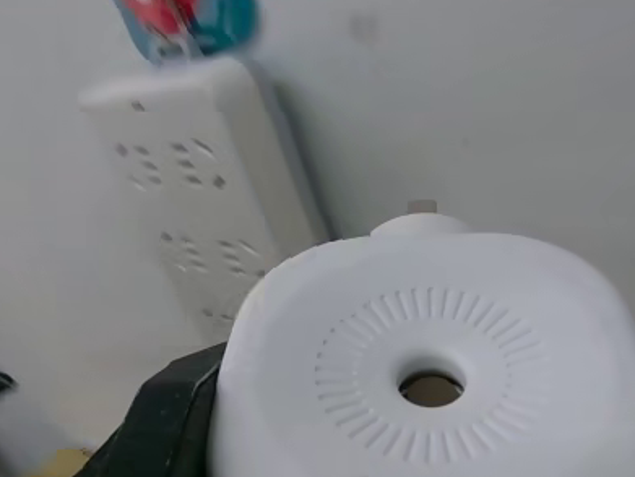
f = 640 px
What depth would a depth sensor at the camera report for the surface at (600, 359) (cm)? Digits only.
7.4

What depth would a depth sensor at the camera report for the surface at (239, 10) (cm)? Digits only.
25.7

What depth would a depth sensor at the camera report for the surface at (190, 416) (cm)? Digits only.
7.4

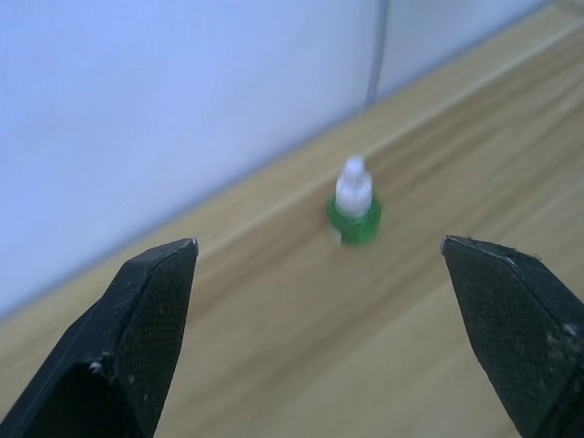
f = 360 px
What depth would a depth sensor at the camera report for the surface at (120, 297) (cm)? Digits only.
6.7

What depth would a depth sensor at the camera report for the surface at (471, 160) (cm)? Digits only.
36.9

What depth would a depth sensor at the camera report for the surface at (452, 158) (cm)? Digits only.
37.4

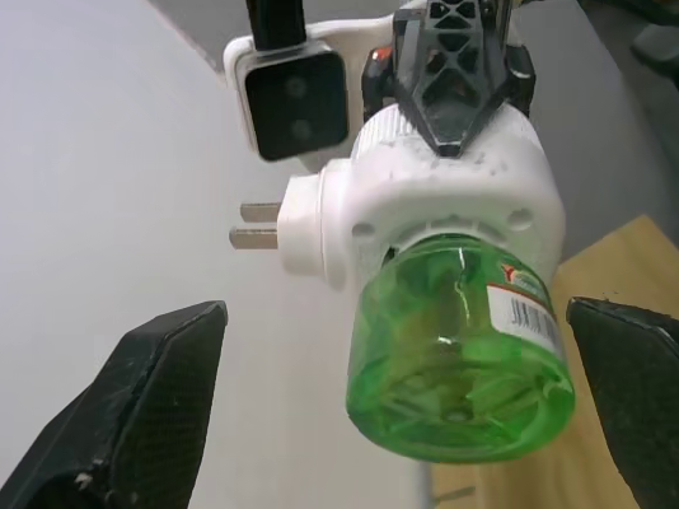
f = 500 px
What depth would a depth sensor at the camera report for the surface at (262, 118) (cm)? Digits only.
20.3

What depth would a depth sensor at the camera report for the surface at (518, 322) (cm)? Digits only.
8.8

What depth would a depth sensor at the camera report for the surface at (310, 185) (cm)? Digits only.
13.2

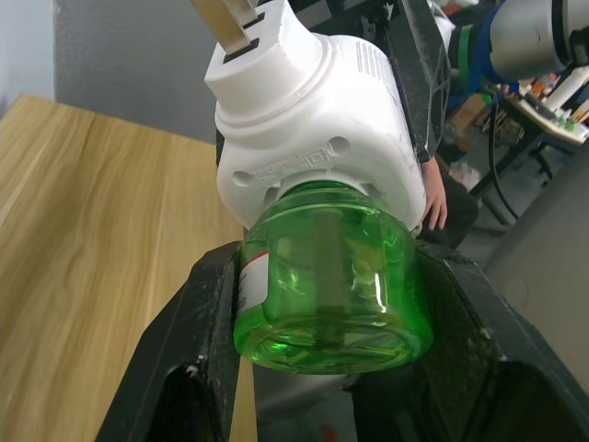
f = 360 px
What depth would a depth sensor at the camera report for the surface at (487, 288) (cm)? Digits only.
6.8

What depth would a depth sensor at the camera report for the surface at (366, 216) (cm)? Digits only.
7.3

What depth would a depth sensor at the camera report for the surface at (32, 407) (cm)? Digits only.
27.5

